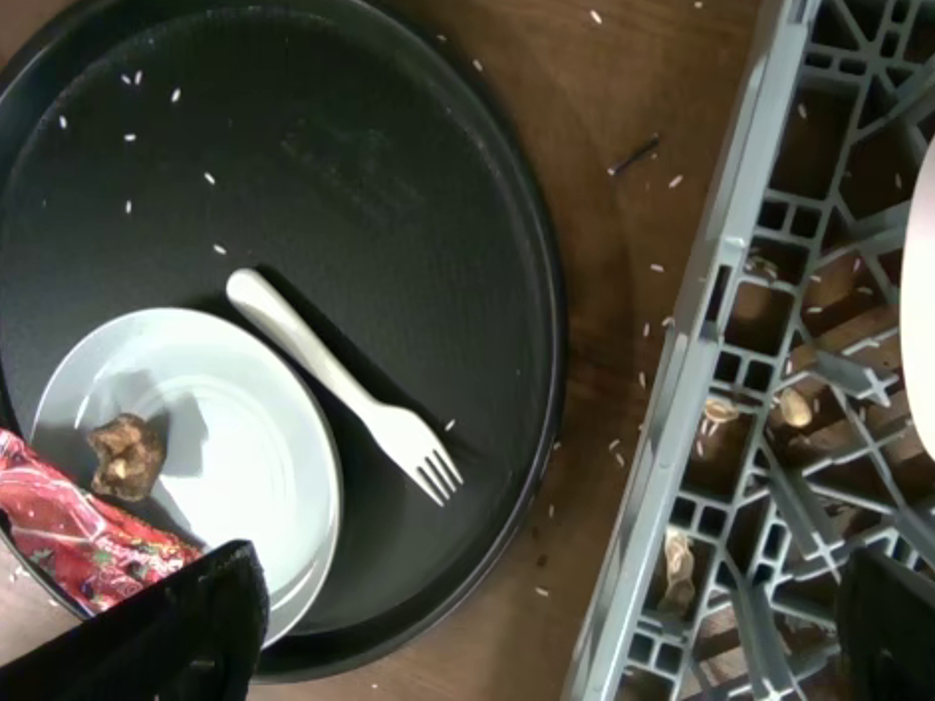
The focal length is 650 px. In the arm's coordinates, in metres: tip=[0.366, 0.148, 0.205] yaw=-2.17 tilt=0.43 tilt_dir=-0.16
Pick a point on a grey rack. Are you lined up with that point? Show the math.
Grey rack: pixel (872, 56)
Going straight down, the gripper lands at: (631, 398)
Gap right in the picture ~ 0.096 m
Gap up in the picture ~ 0.143 m
Picture right, in the arm's axes = (cos(yaw), sin(yaw)) = (cos(-2.17), sin(-2.17)) = (-0.564, -0.826)
Picture up, in the arm's axes = (-sin(yaw), cos(yaw)) = (0.826, -0.564)
Move = gap right * picture right + gap up * picture up = 0.096 * (-0.564, -0.826) + 0.143 * (0.826, -0.564) = (0.064, -0.160) m
Goal = tip + move = (0.366, 0.148) + (0.064, -0.160) = (0.430, -0.012) m
Distance to move = sqrt(0.064**2 + (-0.160)**2) = 0.172 m
Lined up (within 0.02 m)? 0.172 >= 0.02, so no
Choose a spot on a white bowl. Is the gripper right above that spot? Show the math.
White bowl: pixel (171, 366)
Going straight down, the gripper lands at: (631, 398)
Gap right in the picture ~ -0.247 m
Gap up in the picture ~ 0.011 m
Picture right, in the arm's axes = (cos(yaw), sin(yaw)) = (cos(-2.17), sin(-2.17)) = (-0.564, -0.826)
Picture up, in the arm's axes = (-sin(yaw), cos(yaw)) = (0.826, -0.564)
Move = gap right * picture right + gap up * picture up = -0.247 * (-0.564, -0.826) + 0.011 * (0.826, -0.564) = (0.148, 0.198) m
Goal = tip + move = (0.366, 0.148) + (0.148, 0.198) = (0.514, 0.346) m
Distance to move = sqrt(0.148**2 + 0.198**2) = 0.247 m
Lined up (within 0.02 m)? 0.247 >= 0.02, so no
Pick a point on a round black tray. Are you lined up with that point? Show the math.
Round black tray: pixel (370, 197)
Going straight down, the gripper lands at: (631, 398)
Gap right in the picture ~ -0.130 m
Gap up in the picture ~ 0.096 m
Picture right, in the arm's axes = (cos(yaw), sin(yaw)) = (cos(-2.17), sin(-2.17)) = (-0.564, -0.826)
Picture up, in the arm's axes = (-sin(yaw), cos(yaw)) = (0.826, -0.564)
Move = gap right * picture right + gap up * picture up = -0.130 * (-0.564, -0.826) + 0.096 * (0.826, -0.564) = (0.153, 0.053) m
Goal = tip + move = (0.366, 0.148) + (0.153, 0.053) = (0.519, 0.201) m
Distance to move = sqrt(0.153**2 + 0.053**2) = 0.162 m
Lined up (within 0.02 m)? 0.162 >= 0.02, so no
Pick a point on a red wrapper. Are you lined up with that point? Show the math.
Red wrapper: pixel (100, 551)
Going straight down, the gripper lands at: (631, 398)
Gap right in the picture ~ -0.285 m
Gap up in the picture ~ -0.090 m
Picture right, in the arm's axes = (cos(yaw), sin(yaw)) = (cos(-2.17), sin(-2.17)) = (-0.564, -0.826)
Picture up, in the arm's axes = (-sin(yaw), cos(yaw)) = (0.826, -0.564)
Move = gap right * picture right + gap up * picture up = -0.285 * (-0.564, -0.826) + (-0.090) * (0.826, -0.564) = (0.086, 0.286) m
Goal = tip + move = (0.366, 0.148) + (0.086, 0.286) = (0.452, 0.434) m
Distance to move = sqrt(0.086**2 + 0.286**2) = 0.299 m
Lined up (within 0.02 m)? 0.299 >= 0.02, so no
